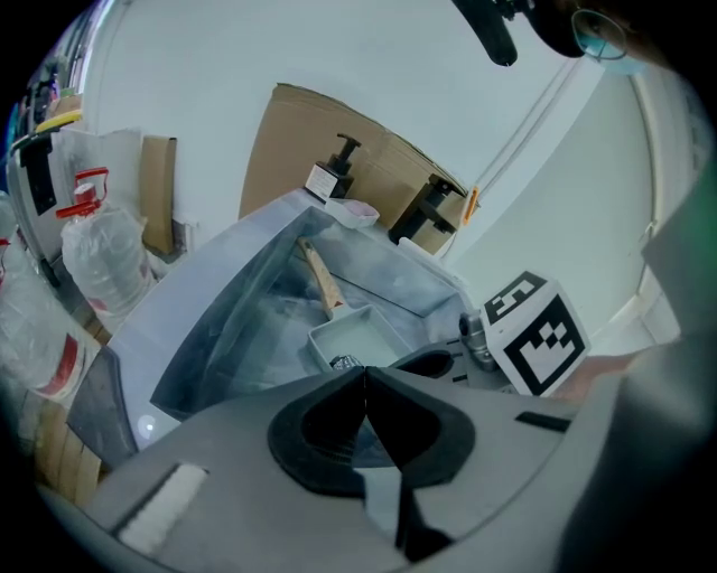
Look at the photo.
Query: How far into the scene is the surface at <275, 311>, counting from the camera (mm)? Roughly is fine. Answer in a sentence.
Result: In camera coordinates, the surface at <275, 311> has a depth of 261 mm.
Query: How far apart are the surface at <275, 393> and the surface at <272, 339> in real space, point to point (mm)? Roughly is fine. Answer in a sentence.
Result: The distance from the surface at <275, 393> to the surface at <272, 339> is 188 mm.
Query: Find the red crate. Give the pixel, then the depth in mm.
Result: I don't see a red crate.
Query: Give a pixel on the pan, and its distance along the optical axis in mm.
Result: <362, 332>, 328 mm
